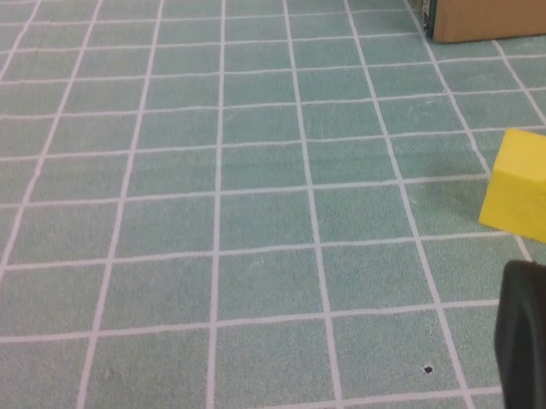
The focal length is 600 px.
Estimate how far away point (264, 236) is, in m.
0.295
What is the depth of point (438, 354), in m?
0.246
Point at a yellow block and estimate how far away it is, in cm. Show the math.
Position in the image: (529, 184)
Edge pixels: (516, 234), (545, 135)
Size in pixels = sqrt((545 - 516)^2 + (234 - 135)^2) = 103 px
Physical size ≈ 4.9 cm
Distance from the camera = focal length * physical size / size in pixels = 600 * 4.9 / 103 = 28.5 cm
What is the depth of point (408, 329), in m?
0.255
